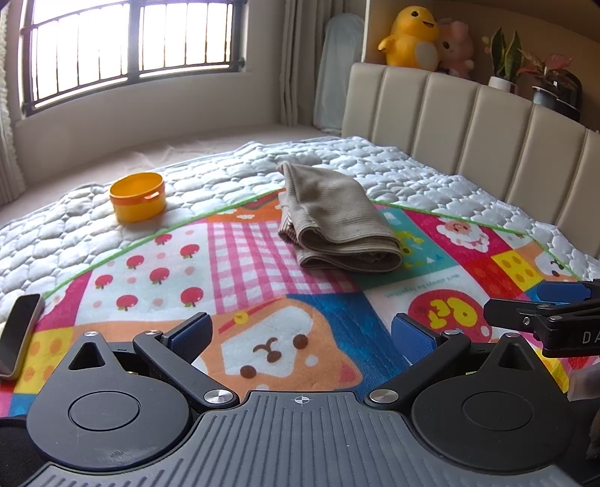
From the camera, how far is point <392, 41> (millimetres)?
912 mm

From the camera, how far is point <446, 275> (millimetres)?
394 mm

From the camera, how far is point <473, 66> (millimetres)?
933 mm

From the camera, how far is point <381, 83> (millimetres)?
903 mm

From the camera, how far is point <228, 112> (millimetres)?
1551 mm

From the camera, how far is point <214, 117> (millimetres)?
1513 mm

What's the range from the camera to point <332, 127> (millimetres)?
1693 mm

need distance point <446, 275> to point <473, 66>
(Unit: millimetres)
1205 mm

